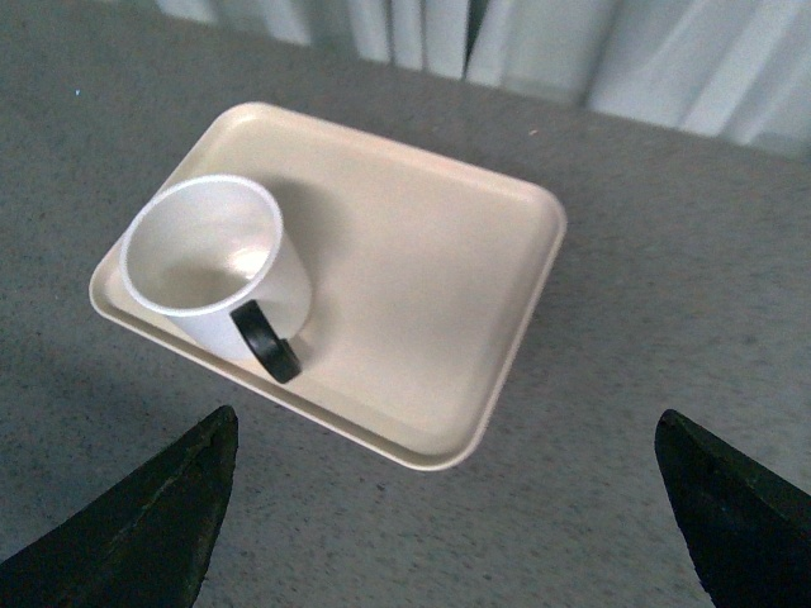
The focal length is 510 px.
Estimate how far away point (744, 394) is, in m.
0.304
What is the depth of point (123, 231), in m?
0.406
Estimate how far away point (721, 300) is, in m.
0.334
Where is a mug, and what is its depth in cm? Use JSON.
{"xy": [209, 260], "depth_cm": 35.8}
